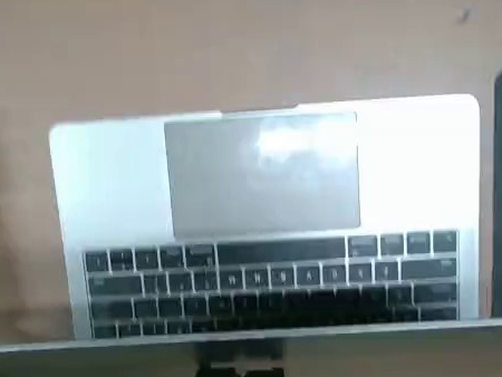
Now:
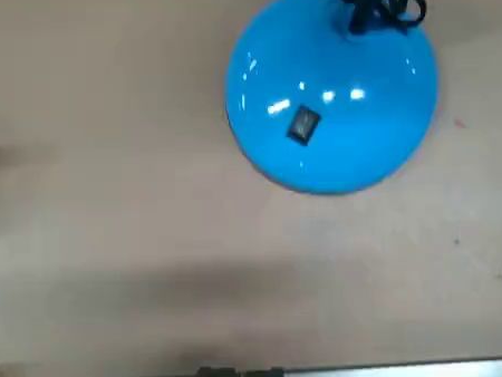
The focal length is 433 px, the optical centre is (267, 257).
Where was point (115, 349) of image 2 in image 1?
[89, 95]
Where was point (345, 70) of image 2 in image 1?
out of view
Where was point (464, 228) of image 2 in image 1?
out of view
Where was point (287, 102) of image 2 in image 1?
out of view
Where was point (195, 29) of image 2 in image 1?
out of view
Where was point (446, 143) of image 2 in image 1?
out of view
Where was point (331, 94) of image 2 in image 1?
out of view
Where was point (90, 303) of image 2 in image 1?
[63, 48]
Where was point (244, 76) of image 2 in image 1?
out of view
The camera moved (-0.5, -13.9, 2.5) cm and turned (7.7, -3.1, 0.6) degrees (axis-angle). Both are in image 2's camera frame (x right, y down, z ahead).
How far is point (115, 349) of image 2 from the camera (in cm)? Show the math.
Same point in image 1: (89, 95)
Lens distortion: small
Without the rotation = (89, 95) rotated by (-7.7, 3.1, -0.6) degrees = (121, 163)
Disparity in y = 163 - 349 = -186 px
Pixels from centre = 163 - 257 = -94 px
Depth = (focal length · move down - pixels from centre · move ahead) / disparity = (433 · (-13.9) - (-94) · 2.5) / (-186) = (-6018.7 - (-235)) / (-186) = -5783.7 / (-186) = 31.1 cm
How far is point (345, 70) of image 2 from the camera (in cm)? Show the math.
Same point in image 1: out of view, so can't triangulate
Estimated depth ≈ 28.2 cm
